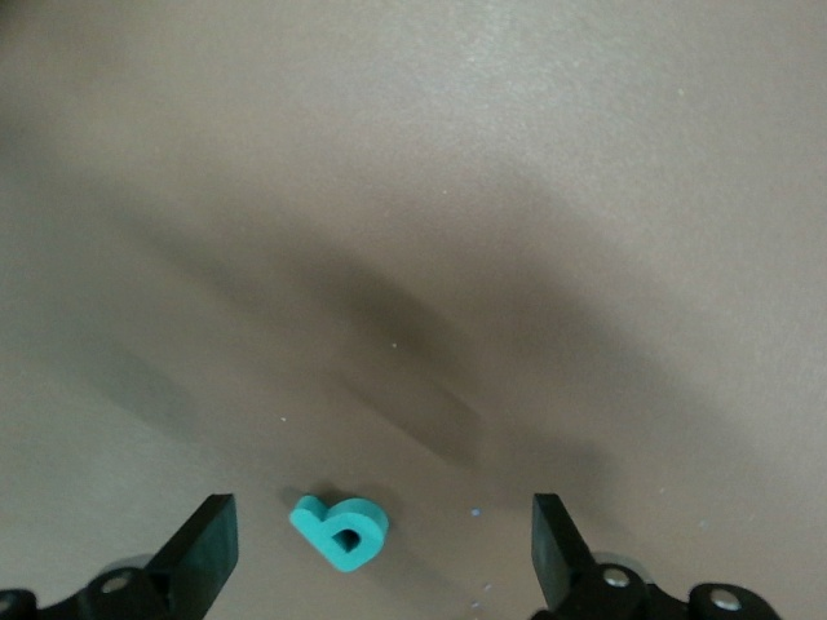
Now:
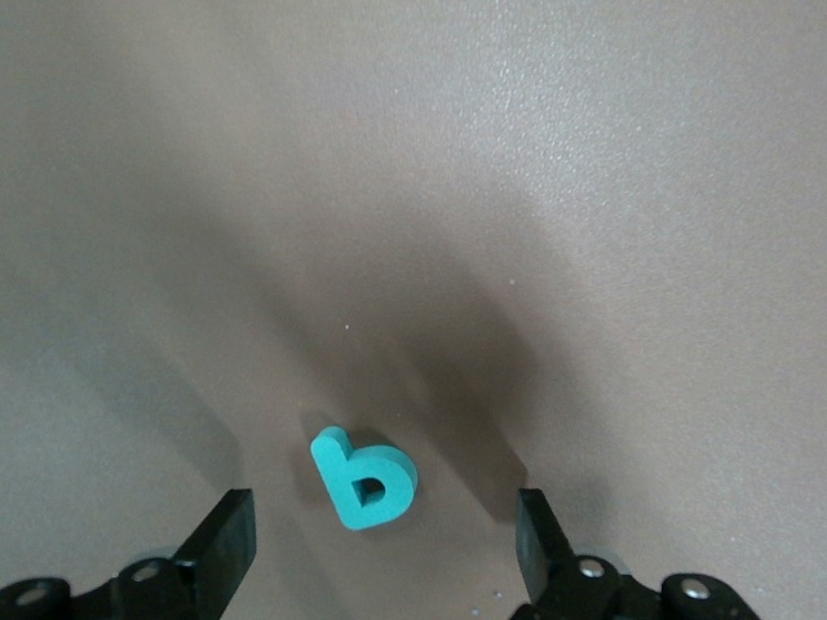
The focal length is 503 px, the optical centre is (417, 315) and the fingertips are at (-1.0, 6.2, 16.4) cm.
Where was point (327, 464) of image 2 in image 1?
[306, 527]
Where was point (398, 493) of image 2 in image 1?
[371, 537]
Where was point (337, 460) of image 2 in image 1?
[314, 523]
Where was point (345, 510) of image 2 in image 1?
[332, 556]
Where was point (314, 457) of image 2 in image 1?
[294, 525]
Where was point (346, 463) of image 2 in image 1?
[322, 523]
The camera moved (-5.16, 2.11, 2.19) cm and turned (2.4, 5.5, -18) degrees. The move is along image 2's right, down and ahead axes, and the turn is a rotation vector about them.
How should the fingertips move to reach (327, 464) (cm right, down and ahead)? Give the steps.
Match in image 1: (306, 527)
Lens distortion: small
Corrected for the turn = (306, 527) rotated by (-2.4, -5.5, 18) degrees = (185, 504)
Shift in x = 185 - 327 = -142 px
Pixels from centre = 185 - 417 = -232 px
Depth = (focal length * move right - pixels from centre * move ahead) / shift = (503 * (-5.16) - (-232) * 2.19) / (-142) = (-2595.48 - (-508.08)) / (-142) = -2087.4 / (-142) = 14.7 cm
Right of the camera = (x - centre x) * depth / focal length = (327 - 417) * 14.7 / 503 = -2.6 cm
Down from the camera = (y - centre y) * depth / focal length = (464 - 315) * 14.7 / 503 = 4.4 cm
From the fingertips = (right, down, depth) - fingertips = (-2.6, 4.4, 14.7) - (-1.0, 6.2, 16.4) = (-1.6, -1.8, -1.7) cm
Between the fingers? no
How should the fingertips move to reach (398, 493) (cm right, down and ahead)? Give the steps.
Match in image 1: (371, 537)
Lens distortion: small
Corrected for the turn = (371, 537) rotated by (-2.4, -5.5, 18) degrees = (248, 533)
Shift in x = 248 - 398 = -150 px
Pixels from centre = 248 - 417 = -169 px
Depth = (focal length * move right - pixels from centre * move ahead) / shift = (503 * (-5.16) - (-169) * 2.19) / (-150) = (-2595.48 - (-370.11)) / (-150) = -2225.37 / (-150) = 14.8 cm
Right of the camera = (x - centre x) * depth / focal length = (398 - 417) * 14.8 / 503 = -0.6 cm
Down from the camera = (y - centre y) * depth / focal length = (493 - 315) * 14.8 / 503 = 5.2 cm
From the fingertips = (right, down, depth) - fingertips = (-0.6, 5.2, 14.8) - (-1.0, 6.2, 16.4) = (0.4, -1.0, -1.6) cm
Between the fingers? maybe
